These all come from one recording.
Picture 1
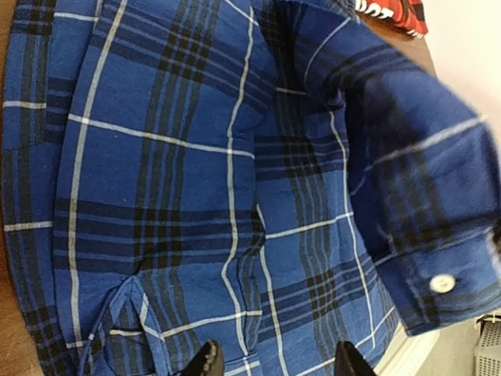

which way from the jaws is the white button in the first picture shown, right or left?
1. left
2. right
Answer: 2
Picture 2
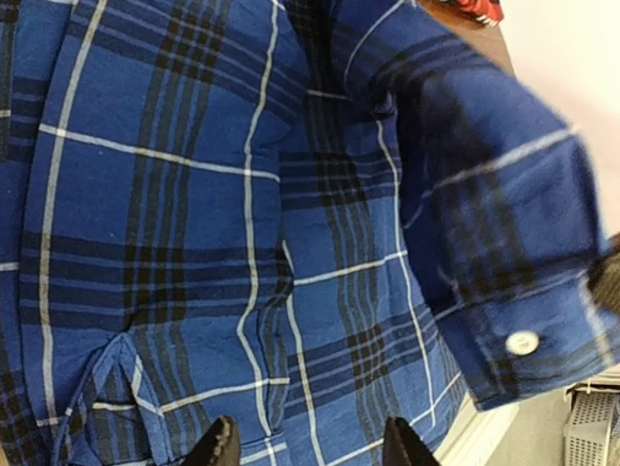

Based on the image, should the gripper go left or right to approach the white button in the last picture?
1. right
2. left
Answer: 1
